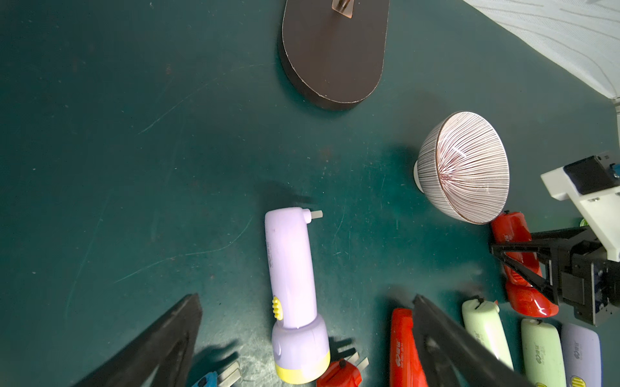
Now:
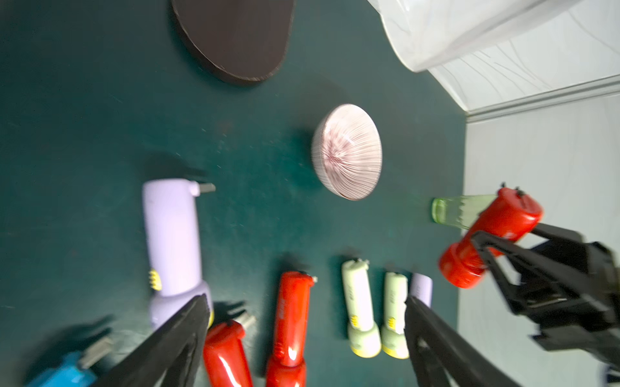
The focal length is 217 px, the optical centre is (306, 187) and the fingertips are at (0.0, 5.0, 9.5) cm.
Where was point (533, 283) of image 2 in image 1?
out of view
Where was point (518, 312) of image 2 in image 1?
out of view
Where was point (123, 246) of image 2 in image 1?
[247, 272]
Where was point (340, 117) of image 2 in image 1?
[450, 127]
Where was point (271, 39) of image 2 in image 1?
[367, 61]
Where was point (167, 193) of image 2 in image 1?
[286, 221]
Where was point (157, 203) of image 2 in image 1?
[278, 232]
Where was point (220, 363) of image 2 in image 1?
out of view
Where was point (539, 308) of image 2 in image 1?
out of view
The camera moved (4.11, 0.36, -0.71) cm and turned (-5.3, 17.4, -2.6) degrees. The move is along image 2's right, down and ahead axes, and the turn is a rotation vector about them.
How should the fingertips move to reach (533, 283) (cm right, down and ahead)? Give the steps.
In image 1: out of view, so can't triangulate
Depth ~ 19.5 cm
Right of the camera ~ 20.5 cm
Down from the camera ~ 8.2 cm
From the fingertips = (right, down, depth) - fingertips = (20.5, 8.2, 19.5) - (0.0, 5.0, 9.5) = (20.5, 3.2, 10.0) cm
Is that point where the fingertips would close? no
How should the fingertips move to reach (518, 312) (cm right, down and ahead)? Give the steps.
In image 1: out of view, so can't triangulate
Depth ~ 19.9 cm
Right of the camera ~ 19.5 cm
Down from the camera ~ 10.8 cm
From the fingertips = (right, down, depth) - fingertips = (19.5, 10.8, 19.9) - (0.0, 5.0, 9.5) = (19.5, 5.8, 10.4) cm
Is that point where the fingertips would close? no
